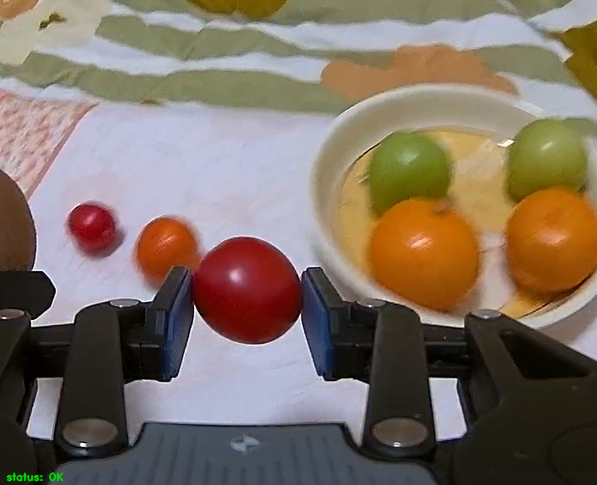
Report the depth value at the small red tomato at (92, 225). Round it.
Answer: 31 cm
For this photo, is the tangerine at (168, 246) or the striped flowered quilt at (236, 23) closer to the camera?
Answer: the tangerine
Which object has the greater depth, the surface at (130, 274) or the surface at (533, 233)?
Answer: the surface at (130, 274)
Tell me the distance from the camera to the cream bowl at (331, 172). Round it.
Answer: 34 cm
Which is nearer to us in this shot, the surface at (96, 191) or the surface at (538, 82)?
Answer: the surface at (96, 191)
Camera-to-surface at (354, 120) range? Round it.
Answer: 35 cm
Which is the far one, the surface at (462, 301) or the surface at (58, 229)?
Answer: the surface at (58, 229)
